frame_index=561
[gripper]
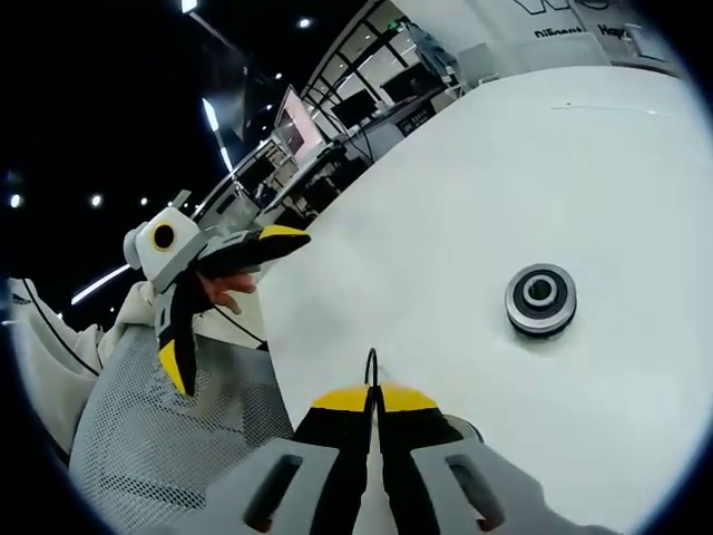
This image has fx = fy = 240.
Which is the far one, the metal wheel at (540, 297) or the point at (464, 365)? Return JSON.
{"estimate": "point at (464, 365)"}

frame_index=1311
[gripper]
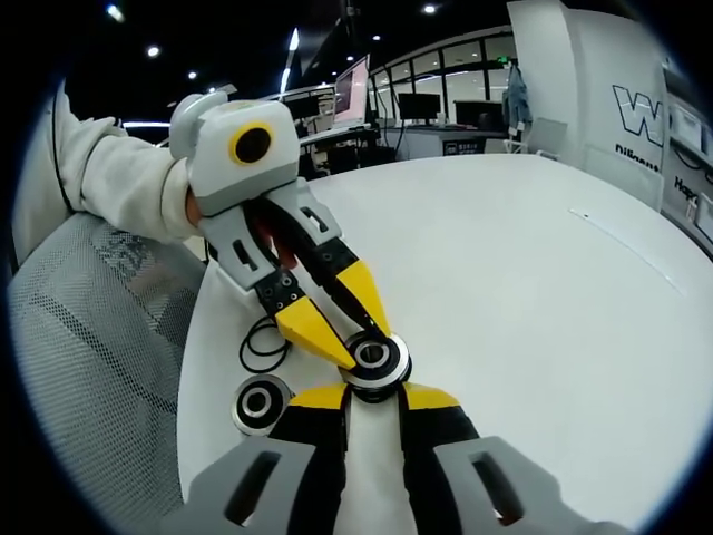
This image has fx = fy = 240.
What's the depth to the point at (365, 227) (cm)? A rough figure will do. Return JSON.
{"estimate_cm": 29}

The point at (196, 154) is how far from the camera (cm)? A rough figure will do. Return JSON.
{"estimate_cm": 9}

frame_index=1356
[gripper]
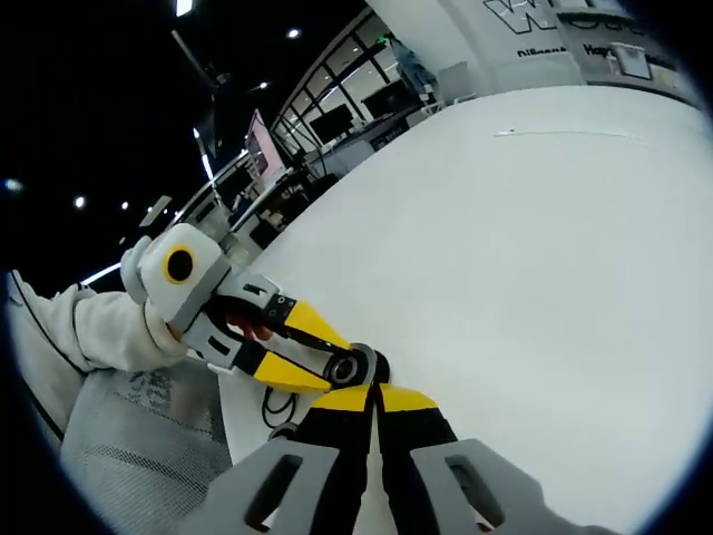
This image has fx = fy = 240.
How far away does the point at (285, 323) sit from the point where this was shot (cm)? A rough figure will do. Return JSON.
{"estimate_cm": 15}

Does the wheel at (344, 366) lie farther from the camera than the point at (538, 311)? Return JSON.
{"estimate": true}

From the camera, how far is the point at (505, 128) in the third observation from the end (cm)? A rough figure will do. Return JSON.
{"estimate_cm": 28}

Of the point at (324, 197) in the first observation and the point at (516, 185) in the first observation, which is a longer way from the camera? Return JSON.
{"estimate": "point at (324, 197) in the first observation"}

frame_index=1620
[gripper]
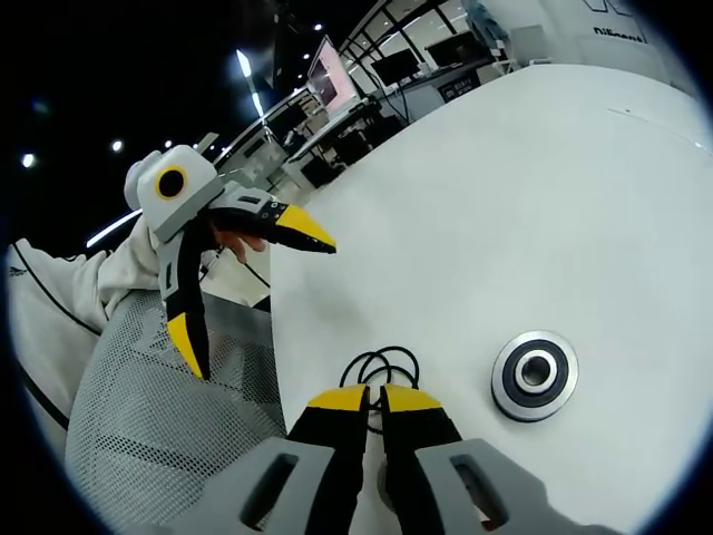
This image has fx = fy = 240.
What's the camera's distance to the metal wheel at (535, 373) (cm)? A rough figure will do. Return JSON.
{"estimate_cm": 8}

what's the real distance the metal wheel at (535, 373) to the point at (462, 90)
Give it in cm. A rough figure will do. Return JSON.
{"estimate_cm": 231}

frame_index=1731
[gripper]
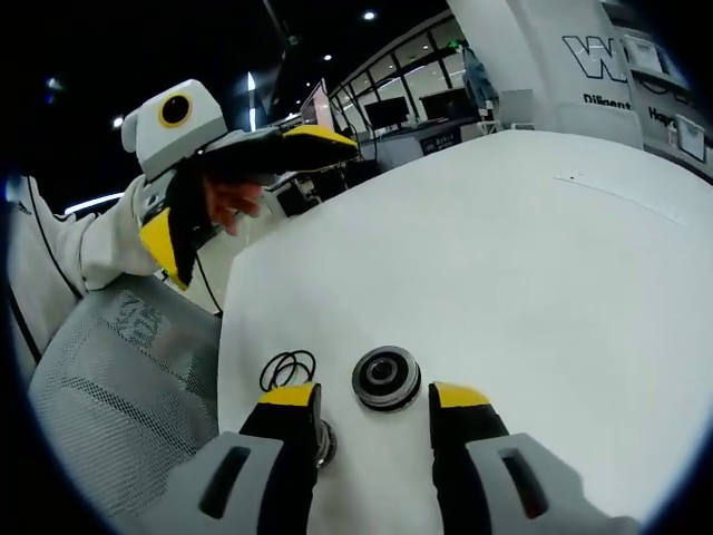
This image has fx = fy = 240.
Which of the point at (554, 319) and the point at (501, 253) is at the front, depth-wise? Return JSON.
{"estimate": "point at (554, 319)"}

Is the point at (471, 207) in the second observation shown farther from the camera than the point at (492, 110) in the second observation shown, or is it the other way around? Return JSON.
{"estimate": "point at (492, 110) in the second observation shown"}

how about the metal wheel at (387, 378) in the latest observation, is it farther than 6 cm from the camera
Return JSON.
{"estimate": true}

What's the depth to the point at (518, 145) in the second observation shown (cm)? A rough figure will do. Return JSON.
{"estimate_cm": 173}

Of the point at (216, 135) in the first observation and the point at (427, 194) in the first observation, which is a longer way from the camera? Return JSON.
{"estimate": "point at (216, 135) in the first observation"}

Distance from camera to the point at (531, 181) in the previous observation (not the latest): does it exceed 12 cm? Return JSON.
{"estimate": true}

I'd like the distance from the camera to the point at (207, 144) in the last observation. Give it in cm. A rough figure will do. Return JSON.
{"estimate_cm": 13}

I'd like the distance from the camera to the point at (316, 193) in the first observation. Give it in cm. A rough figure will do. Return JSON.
{"estimate_cm": 343}

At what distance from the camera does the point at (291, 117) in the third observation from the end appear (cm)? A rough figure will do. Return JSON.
{"estimate_cm": 436}

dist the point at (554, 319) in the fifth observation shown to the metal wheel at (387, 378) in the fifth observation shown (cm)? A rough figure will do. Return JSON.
{"estimate_cm": 12}

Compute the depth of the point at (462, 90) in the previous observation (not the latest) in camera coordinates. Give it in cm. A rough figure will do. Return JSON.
{"estimate_cm": 149}

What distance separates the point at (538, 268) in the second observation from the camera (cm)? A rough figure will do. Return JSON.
{"estimate_cm": 19}

